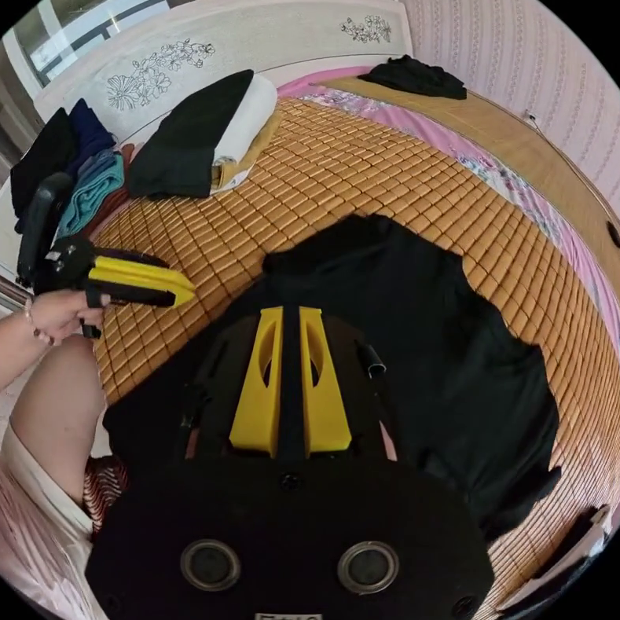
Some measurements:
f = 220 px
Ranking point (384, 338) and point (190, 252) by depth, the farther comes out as point (190, 252).
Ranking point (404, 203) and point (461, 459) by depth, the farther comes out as point (404, 203).
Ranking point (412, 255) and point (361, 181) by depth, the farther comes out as point (361, 181).
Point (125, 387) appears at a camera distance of 29 cm.
